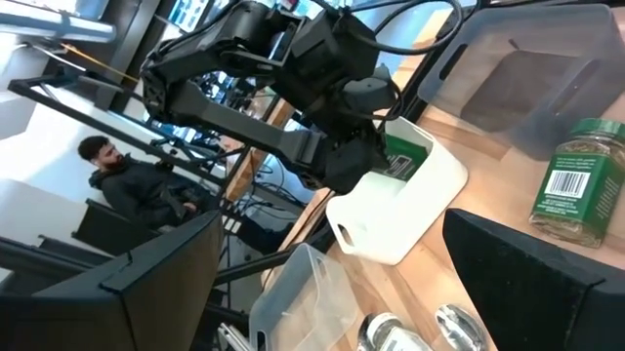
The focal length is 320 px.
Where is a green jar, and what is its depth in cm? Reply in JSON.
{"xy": [584, 175], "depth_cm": 26.6}
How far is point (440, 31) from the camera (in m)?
0.60
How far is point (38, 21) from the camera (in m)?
2.85
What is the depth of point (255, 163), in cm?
159.7
